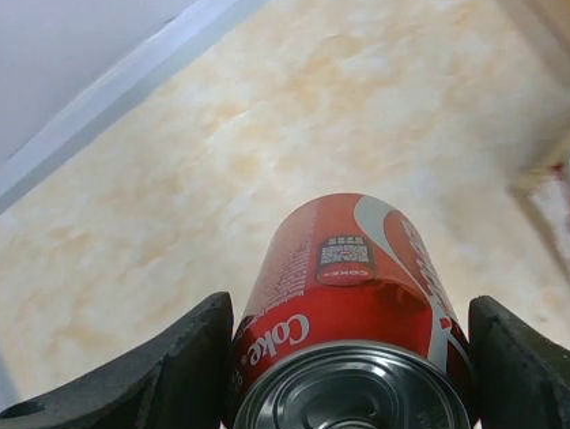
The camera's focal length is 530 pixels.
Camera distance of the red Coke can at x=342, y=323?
0.110 meters
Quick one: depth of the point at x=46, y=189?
0.581 meters
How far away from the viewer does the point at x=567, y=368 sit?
0.087 meters
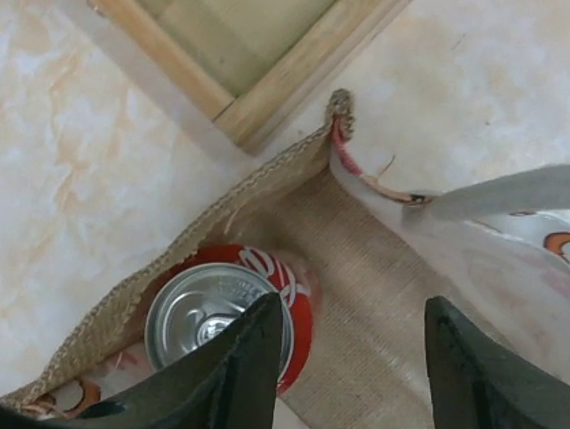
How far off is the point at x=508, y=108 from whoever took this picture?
0.295 meters
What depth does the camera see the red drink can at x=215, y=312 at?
0.195 meters
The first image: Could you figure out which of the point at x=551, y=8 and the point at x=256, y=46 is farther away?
the point at x=256, y=46
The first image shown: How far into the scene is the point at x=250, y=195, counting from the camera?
0.489 meters
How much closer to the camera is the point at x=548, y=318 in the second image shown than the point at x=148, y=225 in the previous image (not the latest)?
0.303 meters
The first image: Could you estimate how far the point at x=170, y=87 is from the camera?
0.533 meters
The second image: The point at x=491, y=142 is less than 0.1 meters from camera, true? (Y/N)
N
